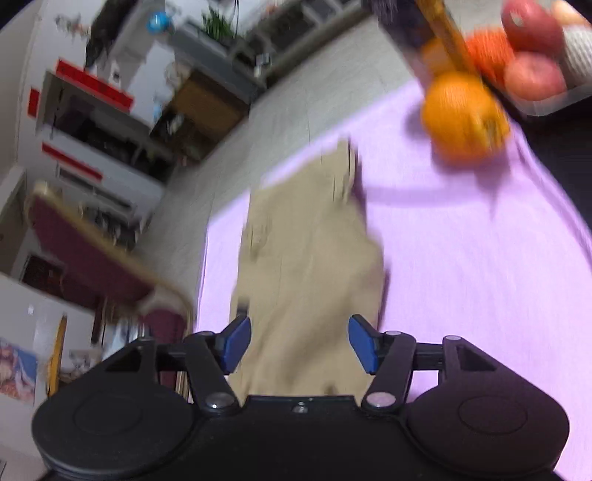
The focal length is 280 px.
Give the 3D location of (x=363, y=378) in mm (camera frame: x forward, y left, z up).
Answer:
(255, -64, -129)

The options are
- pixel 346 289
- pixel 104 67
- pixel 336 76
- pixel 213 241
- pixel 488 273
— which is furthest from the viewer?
pixel 104 67

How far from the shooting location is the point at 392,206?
323 mm

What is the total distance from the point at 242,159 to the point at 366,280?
170.6 centimetres

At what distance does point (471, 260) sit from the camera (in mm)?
232

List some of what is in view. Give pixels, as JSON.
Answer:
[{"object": "clear tray", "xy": [549, 102]}]

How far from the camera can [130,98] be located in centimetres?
199.7

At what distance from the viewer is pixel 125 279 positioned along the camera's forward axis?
0.601 metres

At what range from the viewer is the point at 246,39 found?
1554mm

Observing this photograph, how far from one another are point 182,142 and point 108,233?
2196 millimetres

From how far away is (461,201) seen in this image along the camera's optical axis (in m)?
0.259

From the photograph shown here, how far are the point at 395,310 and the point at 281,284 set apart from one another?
15.5 centimetres

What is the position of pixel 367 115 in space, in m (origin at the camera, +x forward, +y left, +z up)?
(0.416, -0.114, 0.237)

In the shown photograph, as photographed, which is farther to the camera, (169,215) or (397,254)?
(169,215)

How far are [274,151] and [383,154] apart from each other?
1.231 metres

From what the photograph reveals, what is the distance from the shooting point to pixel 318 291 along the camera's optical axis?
30.3cm

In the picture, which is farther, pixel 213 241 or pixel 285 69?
pixel 285 69

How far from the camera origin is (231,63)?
5.712ft
